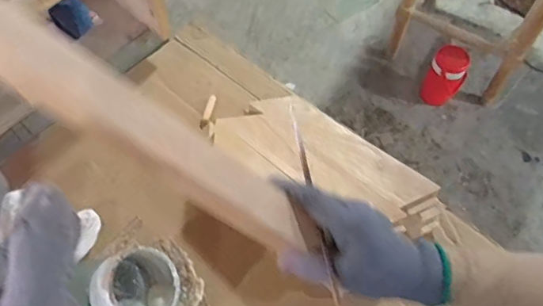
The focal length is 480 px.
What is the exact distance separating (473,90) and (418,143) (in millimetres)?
337

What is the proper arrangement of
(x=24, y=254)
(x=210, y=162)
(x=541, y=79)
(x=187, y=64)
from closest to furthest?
(x=24, y=254) < (x=210, y=162) < (x=187, y=64) < (x=541, y=79)

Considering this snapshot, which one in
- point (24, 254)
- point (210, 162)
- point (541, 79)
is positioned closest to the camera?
point (24, 254)

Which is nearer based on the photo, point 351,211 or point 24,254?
point 24,254

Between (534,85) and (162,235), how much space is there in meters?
1.661

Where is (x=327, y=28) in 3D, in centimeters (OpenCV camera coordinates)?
(22.2, -49.5, 192.0)

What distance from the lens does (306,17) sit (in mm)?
1943

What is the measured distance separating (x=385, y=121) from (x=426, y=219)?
3.408ft

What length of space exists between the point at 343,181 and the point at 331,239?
328mm

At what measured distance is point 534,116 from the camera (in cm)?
179.0

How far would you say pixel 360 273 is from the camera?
14.50 inches

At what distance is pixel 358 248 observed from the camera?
36.9 centimetres

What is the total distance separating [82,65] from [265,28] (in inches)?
64.04

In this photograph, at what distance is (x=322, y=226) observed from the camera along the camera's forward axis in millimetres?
373

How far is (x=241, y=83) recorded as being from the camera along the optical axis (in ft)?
2.859

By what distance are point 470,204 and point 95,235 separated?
50.47 inches

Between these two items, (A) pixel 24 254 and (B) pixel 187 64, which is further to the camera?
(B) pixel 187 64

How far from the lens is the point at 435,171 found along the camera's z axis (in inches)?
65.25

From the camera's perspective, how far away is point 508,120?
5.805ft

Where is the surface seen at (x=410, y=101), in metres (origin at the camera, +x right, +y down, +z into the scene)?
(0.508, -0.187, 1.772)

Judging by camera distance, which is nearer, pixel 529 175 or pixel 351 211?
pixel 351 211

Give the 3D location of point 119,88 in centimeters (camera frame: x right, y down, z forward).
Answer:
(-9.7, -4.1, 30.9)

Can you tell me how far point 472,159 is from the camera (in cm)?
168.5
